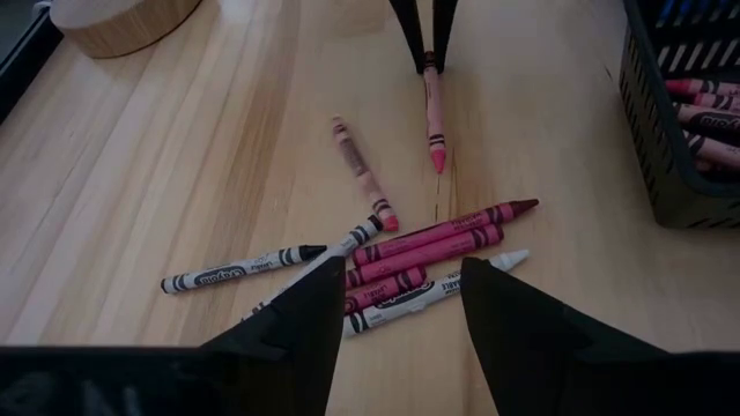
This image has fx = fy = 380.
Which is closer to the robot gripper's fingertips: the pink crayon at pixel (353, 157), or the pinkish-red crayon at pixel (500, 214)?
Answer: pinkish-red crayon
which direction does the pinkish-red crayon at pixel (500, 214) need to be dragged to reach the silvery-grey crayon at pixel (296, 254), right or left?
Answer: left
The pink crayon at pixel (353, 157) doesn't move. Which direction in the frame, up or down, does the silvery-grey crayon at pixel (296, 254) have to travel to reach it?
Answer: up
